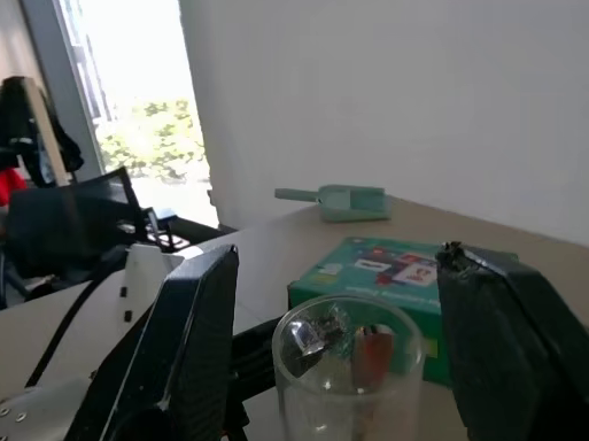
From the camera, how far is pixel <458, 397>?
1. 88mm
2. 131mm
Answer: 1
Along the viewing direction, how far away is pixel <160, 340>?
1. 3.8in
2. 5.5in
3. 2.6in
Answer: 3
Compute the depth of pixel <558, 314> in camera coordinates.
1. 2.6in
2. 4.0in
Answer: 1
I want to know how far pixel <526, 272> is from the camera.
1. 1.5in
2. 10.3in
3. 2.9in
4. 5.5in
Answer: 3
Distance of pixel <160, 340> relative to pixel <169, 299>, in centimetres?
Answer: 0.9cm.
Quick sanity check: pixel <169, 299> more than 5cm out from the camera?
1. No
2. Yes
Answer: 2
